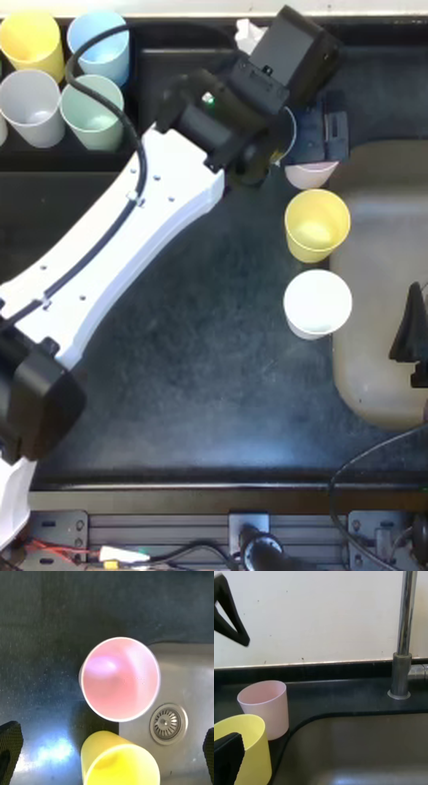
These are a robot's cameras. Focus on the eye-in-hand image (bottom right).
**With 10 centimetres more along my pointing direction, would I still be short of the faucet at (406, 630)?
Options: Yes | No**
Yes

**How far sideways must you move the gripper to be aligned with the faucet at (406, 630)?
Options: left 11.1 centimetres | right 11.1 centimetres**
right 11.1 centimetres

